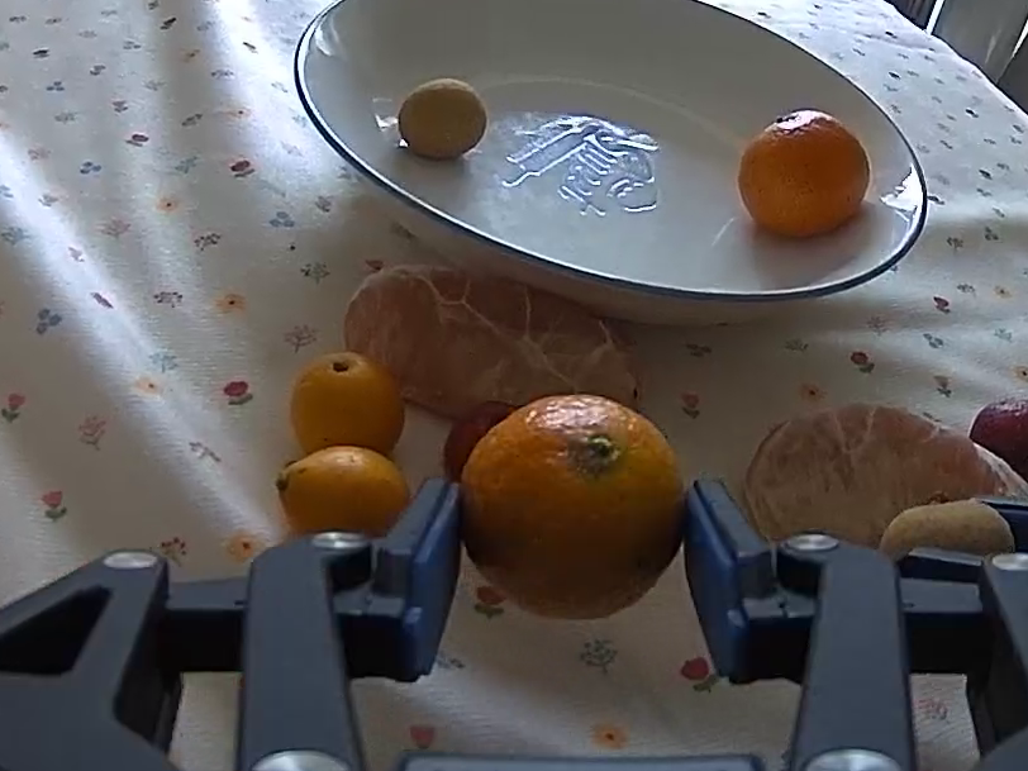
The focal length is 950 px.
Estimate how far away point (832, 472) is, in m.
0.221
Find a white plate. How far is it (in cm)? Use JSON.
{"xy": [626, 98], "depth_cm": 36.5}
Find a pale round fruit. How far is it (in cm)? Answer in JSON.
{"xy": [443, 115], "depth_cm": 29.9}
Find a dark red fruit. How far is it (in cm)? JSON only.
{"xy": [1019, 429], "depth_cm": 24.2}
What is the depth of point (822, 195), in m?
0.296
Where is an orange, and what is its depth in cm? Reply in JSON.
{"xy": [570, 493], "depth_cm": 13.7}
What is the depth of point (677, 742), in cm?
17.1
